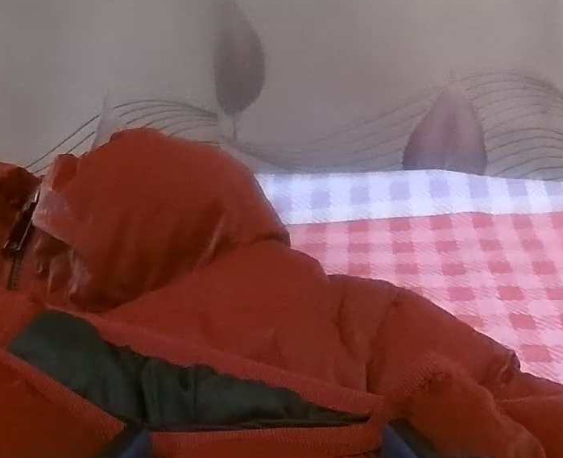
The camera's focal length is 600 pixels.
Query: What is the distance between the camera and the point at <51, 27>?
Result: Its depth is about 408 millimetres.
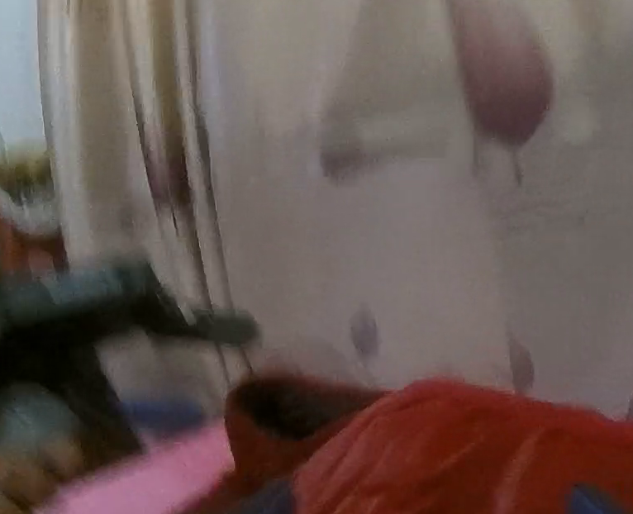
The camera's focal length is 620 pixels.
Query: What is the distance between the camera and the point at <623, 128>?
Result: Its depth is about 474 millimetres.
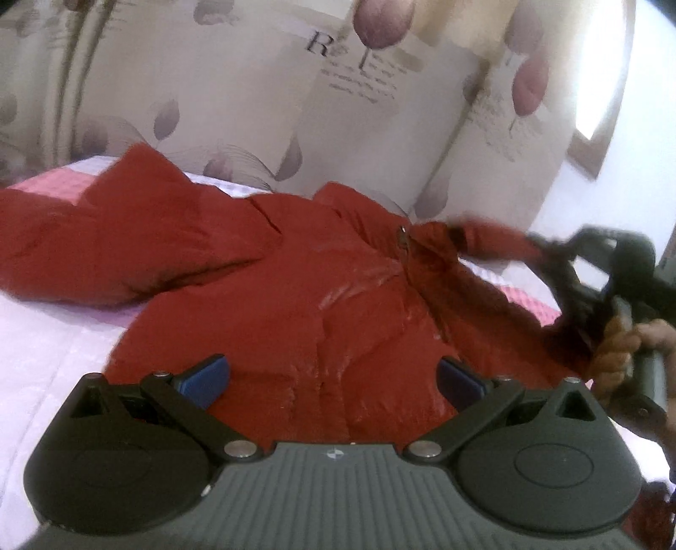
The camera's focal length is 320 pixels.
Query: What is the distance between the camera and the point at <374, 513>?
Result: Its depth is about 45 millimetres.
